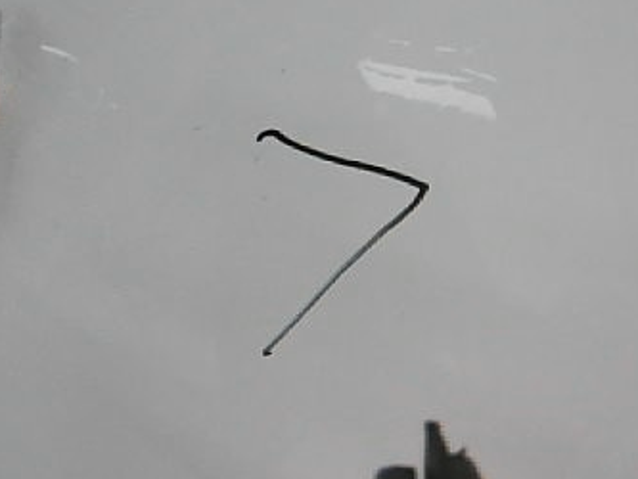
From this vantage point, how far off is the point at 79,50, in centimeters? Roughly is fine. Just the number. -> 55
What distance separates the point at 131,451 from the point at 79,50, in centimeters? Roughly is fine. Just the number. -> 22
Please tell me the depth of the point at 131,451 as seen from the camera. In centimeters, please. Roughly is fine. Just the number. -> 51
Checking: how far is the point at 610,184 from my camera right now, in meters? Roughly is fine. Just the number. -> 0.37
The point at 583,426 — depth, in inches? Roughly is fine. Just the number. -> 14
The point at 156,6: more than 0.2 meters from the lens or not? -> Yes
